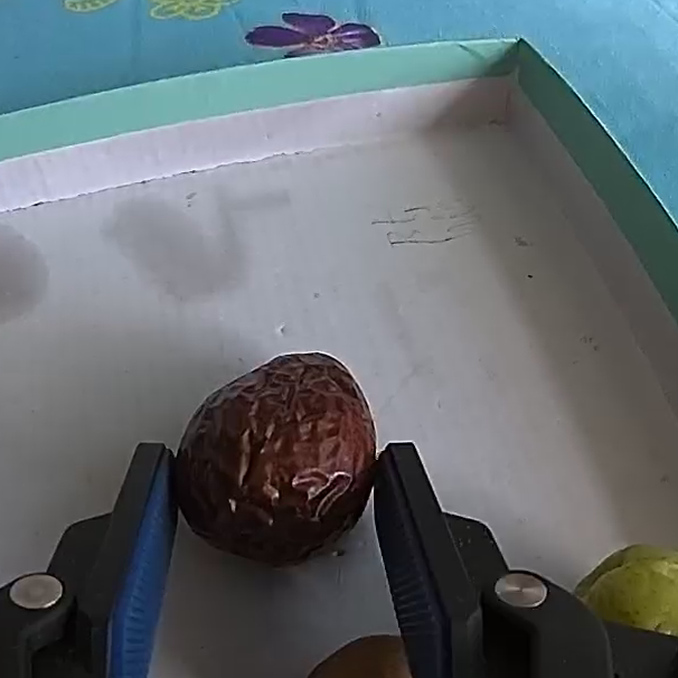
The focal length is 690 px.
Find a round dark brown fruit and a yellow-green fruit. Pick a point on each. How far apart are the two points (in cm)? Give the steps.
Round dark brown fruit: pixel (275, 454), depth ≈ 11.0 cm
Yellow-green fruit: pixel (642, 585), depth ≈ 8.7 cm
Gap in the image plane ≈ 5.9 cm
Depth gap = 11.0 - 8.7 = 2.3 cm
Straight-line distance = sqrt(gap in the image plane^2 + depth gap^2) = sqrt(5.9^2 + 2.3^2) = 6.3 cm
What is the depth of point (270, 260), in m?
0.176
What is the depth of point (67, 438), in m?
0.147
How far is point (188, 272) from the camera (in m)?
0.175
